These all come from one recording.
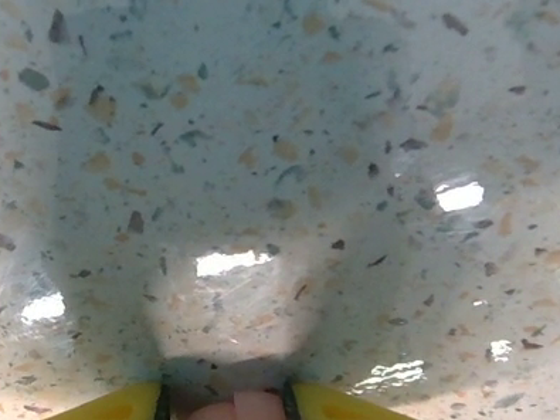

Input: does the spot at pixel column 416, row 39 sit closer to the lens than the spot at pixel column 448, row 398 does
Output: yes
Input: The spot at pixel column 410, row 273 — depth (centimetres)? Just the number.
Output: 8.0
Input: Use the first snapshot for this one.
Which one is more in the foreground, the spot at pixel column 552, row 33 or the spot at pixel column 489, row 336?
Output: spot at pixel column 552, row 33
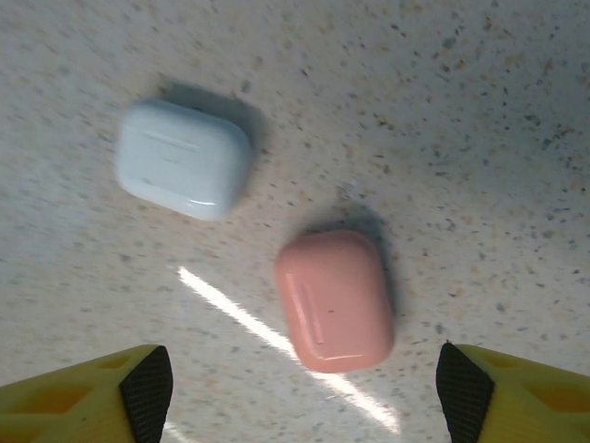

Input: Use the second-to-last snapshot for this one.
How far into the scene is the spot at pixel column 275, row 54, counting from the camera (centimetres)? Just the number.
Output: 6.2
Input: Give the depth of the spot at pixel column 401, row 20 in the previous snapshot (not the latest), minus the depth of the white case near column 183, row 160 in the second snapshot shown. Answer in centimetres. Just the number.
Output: -9.1
